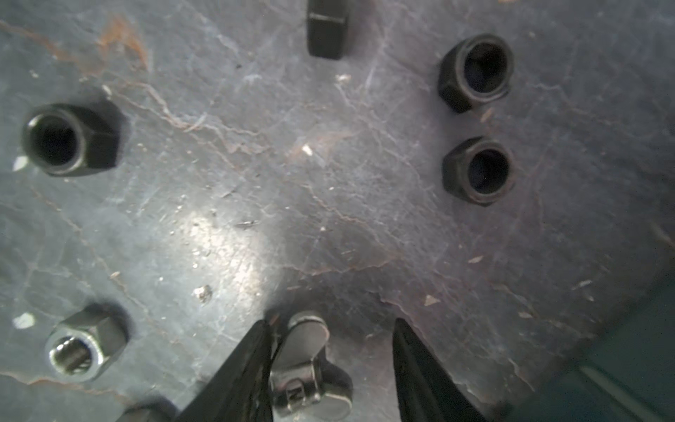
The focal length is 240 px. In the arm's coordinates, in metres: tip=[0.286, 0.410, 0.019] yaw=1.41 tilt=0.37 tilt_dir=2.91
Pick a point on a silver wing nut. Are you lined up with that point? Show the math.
Silver wing nut: at (310, 368)
Going straight down, the gripper lands at: (329, 335)
Error right in the image ≈ -0.008 m
Error up in the image ≈ -0.009 m
Image right, in the arm's axes = (cos(yaw), sin(yaw)) = (cos(1.41), sin(1.41)) = (0.160, 0.987)
Image up, in the arm's axes = (-sin(yaw), cos(yaw)) = (-0.987, 0.160)
Move = error right × image right + error up × image up = -0.008 × (0.160, 0.987) + (-0.009) × (-0.987, 0.160) = (0.008, -0.009) m
New position = tip + move = (0.286, 0.410) + (0.008, -0.009) = (0.294, 0.401) m
Length of the move = √(0.008² + (-0.009)²) = 0.012 m
Lined up (within 0.02 m)? 0.012 < 0.02, so yes
